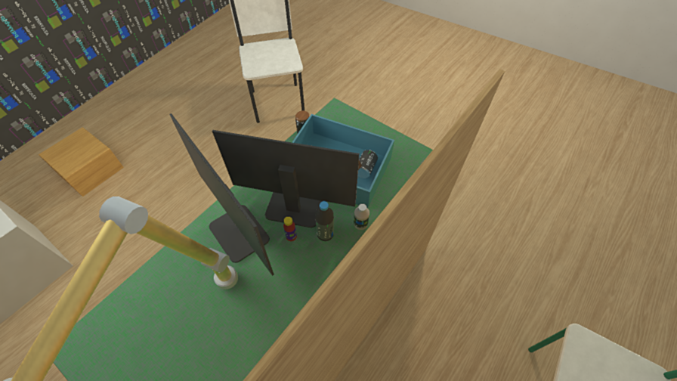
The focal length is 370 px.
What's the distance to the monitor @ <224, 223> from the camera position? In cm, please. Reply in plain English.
The monitor @ <224, 223> sits about 151cm away.
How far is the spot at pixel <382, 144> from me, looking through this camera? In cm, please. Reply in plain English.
166cm.
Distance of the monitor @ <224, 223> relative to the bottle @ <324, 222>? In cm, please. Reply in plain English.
Around 44cm.
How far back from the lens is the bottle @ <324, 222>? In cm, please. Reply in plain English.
Its depth is about 135cm.
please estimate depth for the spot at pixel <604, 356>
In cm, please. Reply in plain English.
Looks like 163cm.
